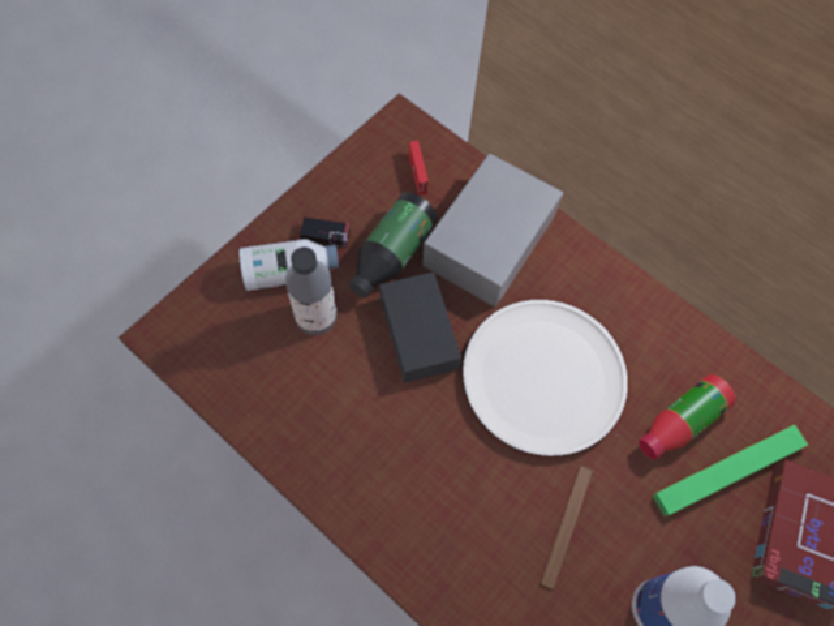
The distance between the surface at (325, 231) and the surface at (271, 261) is 98 millimeters.
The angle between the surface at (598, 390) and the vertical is 89 deg.
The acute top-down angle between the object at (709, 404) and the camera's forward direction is 49 deg.
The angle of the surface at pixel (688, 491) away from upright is 90 deg.
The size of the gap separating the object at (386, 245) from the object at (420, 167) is 35 millimeters.
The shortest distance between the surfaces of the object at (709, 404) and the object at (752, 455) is 35 millimeters.
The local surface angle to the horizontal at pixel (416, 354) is 0 deg.
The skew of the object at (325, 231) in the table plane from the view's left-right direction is 8 deg.
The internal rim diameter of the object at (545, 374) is 201 millimeters.
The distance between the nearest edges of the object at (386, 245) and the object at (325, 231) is 29 millimeters.
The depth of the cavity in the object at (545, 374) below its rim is 13 millimeters.
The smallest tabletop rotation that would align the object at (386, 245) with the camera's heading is 28 deg.
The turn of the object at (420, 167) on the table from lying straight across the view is 78 deg.
